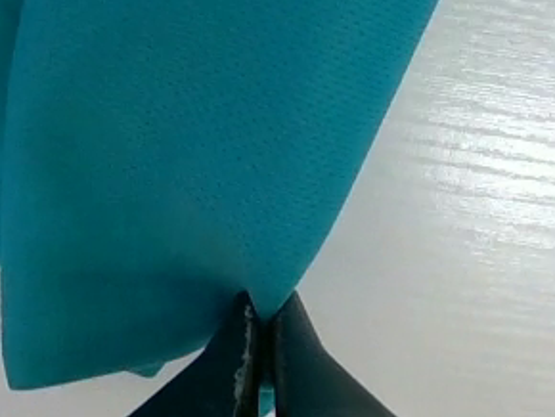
### Can you tell if the point at [245, 31] is closer to the camera than the point at [383, 197]?
yes

### Report the point-to-point distance between the point at [165, 152] and the point at [402, 27]. Use a full sentence.
The direct distance between the point at [165, 152] and the point at [402, 27] works out to 4.9 cm.

### Is it the point at [376, 213] or the point at [165, 152] that's closer to the camera? Use a full sentence.
Between the point at [376, 213] and the point at [165, 152], the one that comes first in depth is the point at [165, 152].

### What's the distance between the point at [383, 197] and the point at [479, 398]? Use a full sentence.
The actual distance between the point at [383, 197] and the point at [479, 398] is close to 6.1 cm.

### From where this photo was taken, how far away is the point at [479, 398]? Use a full sentence.
Looking through the camera, the point at [479, 398] is about 19.5 cm away.

### Along the viewing direction, how far away is the point at [402, 27]? Use a full sentence.
From the viewpoint of this photo, the point at [402, 27] is 13.5 cm away.

